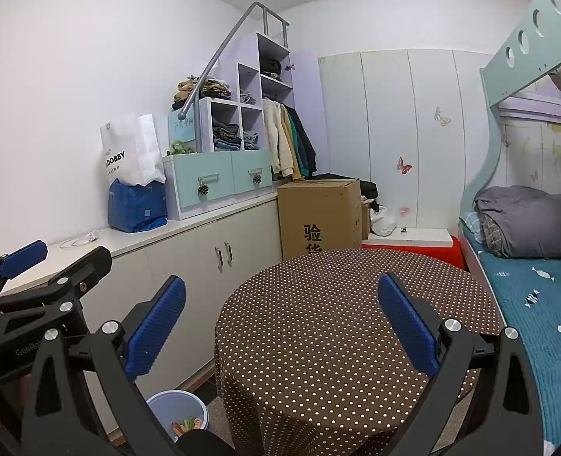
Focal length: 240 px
**Question:** Find out if the table at (340,299) is farther than 80 cm from the camera
True or false?
**Answer:** false

**Question:** What's nearer the camera in this picture, the surface at (165,124) or the surface at (140,251)? Tell me briefly.
**Answer:** The closer one is the surface at (140,251).

**Question:** What depth would a depth sensor at the camera report for the box at (320,213)? Tell me briefly.
**Answer:** 134 cm from the camera.

**Question:** Which of these two is further from the camera: the surface at (345,355), the surface at (327,16)? Tell me briefly.
**Answer:** The surface at (327,16).

**Question:** From where the camera stands, is the surface at (272,336) or the surface at (432,101) closer? Tell me briefly.
**Answer:** It's the surface at (272,336).

